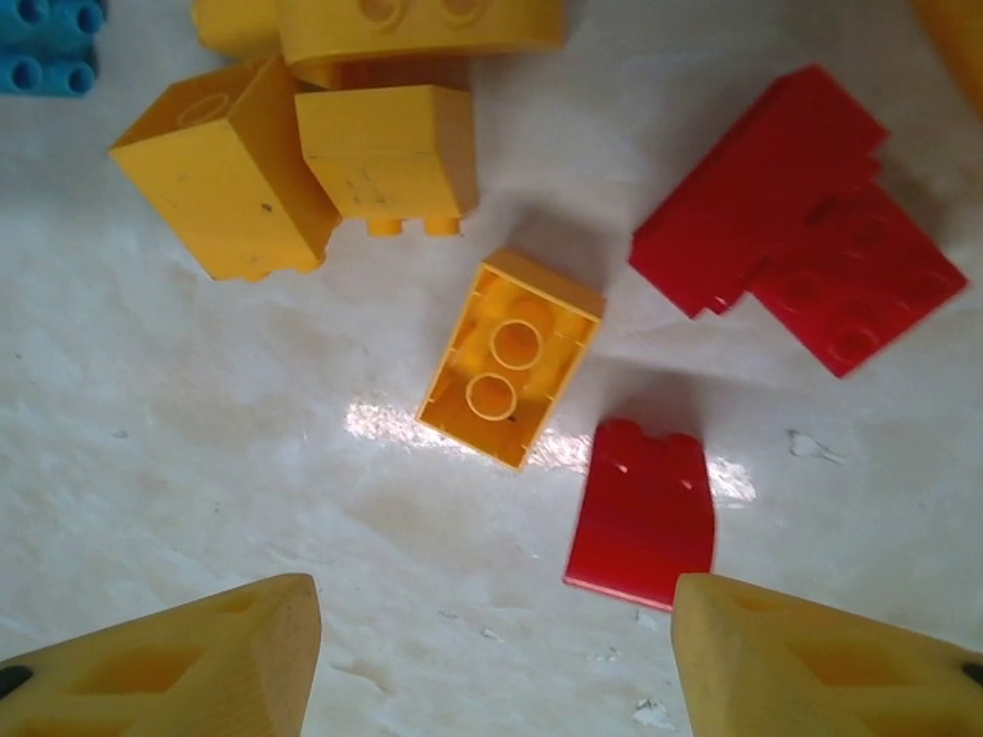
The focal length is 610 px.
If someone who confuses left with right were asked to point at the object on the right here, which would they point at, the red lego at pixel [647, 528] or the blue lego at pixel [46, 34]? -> the blue lego
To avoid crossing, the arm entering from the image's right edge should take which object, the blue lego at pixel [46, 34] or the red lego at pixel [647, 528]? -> the red lego
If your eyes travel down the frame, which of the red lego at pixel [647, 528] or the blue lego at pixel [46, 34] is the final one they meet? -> the red lego
